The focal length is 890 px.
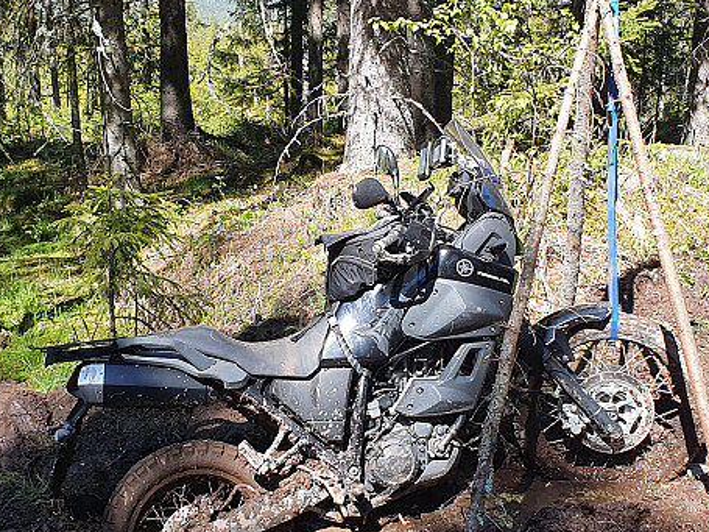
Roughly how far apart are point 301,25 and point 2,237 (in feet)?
43.5

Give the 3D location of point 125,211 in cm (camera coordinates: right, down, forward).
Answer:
(-152, -36, 603)

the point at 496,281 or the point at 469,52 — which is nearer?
the point at 496,281

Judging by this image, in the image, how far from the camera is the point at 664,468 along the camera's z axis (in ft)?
15.9

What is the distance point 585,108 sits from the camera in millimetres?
4734

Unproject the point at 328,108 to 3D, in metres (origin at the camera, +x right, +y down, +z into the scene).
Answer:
(-0.41, -2.57, 14.69)

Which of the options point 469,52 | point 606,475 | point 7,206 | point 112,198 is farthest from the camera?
point 7,206

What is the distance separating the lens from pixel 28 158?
15.2 m

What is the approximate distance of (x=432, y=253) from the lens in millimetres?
4354

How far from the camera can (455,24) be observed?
7.84 metres

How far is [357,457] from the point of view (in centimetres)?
429

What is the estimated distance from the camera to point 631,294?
6.80 m

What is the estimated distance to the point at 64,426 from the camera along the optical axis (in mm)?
4138

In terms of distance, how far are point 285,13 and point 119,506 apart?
802 inches

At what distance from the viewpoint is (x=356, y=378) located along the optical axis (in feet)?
14.2

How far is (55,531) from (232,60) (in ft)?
76.9

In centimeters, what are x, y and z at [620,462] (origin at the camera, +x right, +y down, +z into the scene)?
(153, 113, 495)

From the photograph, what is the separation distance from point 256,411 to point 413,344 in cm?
84

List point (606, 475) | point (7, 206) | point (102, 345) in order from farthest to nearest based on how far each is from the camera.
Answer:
point (7, 206) > point (606, 475) > point (102, 345)

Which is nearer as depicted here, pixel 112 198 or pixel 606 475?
pixel 606 475

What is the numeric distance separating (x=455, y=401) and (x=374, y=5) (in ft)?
18.9

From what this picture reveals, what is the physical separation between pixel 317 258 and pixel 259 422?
3.44 metres

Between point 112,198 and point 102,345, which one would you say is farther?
point 112,198
